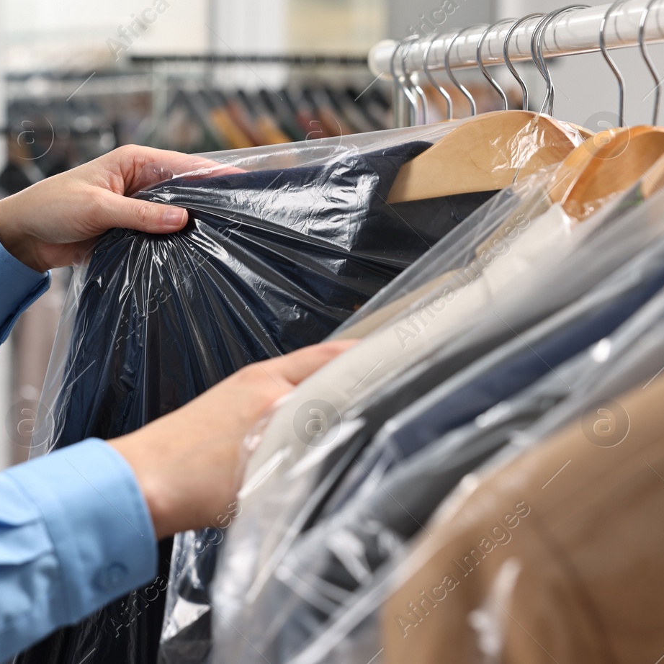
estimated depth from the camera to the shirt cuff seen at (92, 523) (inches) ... 37.8
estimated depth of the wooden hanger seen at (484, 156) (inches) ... 46.2
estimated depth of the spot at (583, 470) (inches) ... 33.2
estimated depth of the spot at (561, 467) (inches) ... 33.2
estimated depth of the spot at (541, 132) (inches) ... 45.2
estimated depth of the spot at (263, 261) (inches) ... 47.0
